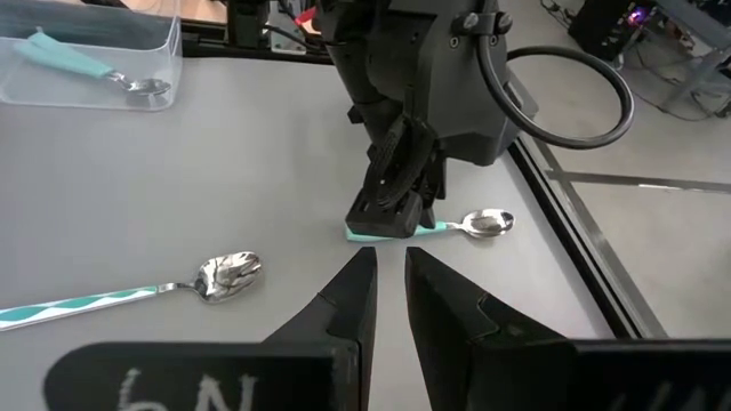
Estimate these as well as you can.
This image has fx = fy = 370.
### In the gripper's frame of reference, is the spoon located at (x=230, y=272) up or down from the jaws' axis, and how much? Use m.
0.108 down

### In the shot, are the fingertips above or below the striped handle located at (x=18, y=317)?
above

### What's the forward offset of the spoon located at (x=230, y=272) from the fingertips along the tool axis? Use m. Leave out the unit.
0.172

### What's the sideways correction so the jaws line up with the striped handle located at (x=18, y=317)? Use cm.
25.9 left

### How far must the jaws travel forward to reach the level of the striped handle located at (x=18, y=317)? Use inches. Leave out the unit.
4.8

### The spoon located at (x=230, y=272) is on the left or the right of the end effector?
left

